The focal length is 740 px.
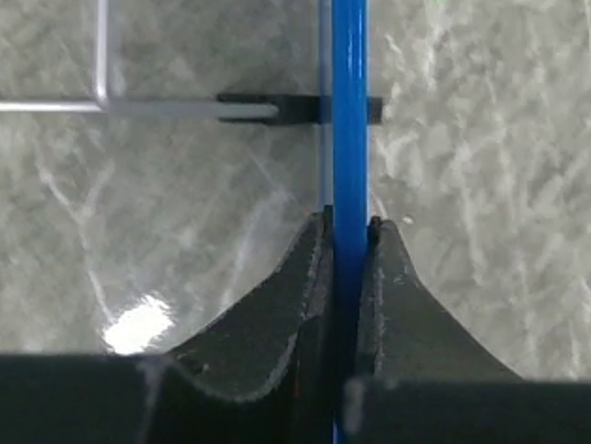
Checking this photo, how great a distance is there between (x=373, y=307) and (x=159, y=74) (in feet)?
0.81

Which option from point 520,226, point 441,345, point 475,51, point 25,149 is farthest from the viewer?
point 520,226

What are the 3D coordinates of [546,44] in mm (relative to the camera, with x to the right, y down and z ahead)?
(140, -99, 390)

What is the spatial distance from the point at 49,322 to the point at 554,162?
0.27 metres

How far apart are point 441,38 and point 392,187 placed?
0.08 metres

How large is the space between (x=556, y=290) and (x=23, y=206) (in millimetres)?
286

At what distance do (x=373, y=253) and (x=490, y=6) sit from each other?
0.29 metres

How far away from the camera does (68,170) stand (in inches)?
12.50

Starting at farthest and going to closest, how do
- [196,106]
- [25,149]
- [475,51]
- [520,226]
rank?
[520,226] → [475,51] → [196,106] → [25,149]

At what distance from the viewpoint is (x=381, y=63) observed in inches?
14.06

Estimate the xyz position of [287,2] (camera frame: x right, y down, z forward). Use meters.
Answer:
(-0.004, -0.101, 0.336)

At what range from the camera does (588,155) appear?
41.3 centimetres

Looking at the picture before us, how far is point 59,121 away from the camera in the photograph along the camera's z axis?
31.3 cm

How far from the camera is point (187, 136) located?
332 millimetres

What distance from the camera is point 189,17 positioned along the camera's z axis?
1.058 feet

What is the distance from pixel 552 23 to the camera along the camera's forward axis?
0.39m

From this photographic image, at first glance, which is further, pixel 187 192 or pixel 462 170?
pixel 462 170

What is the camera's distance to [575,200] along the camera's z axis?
415 millimetres

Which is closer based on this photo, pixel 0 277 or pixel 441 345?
pixel 441 345

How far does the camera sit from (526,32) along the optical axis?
38.3cm

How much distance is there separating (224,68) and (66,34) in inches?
2.62

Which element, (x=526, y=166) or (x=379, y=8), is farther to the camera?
(x=526, y=166)

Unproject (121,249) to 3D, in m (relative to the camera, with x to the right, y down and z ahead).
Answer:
(-0.074, 0.011, 0.331)
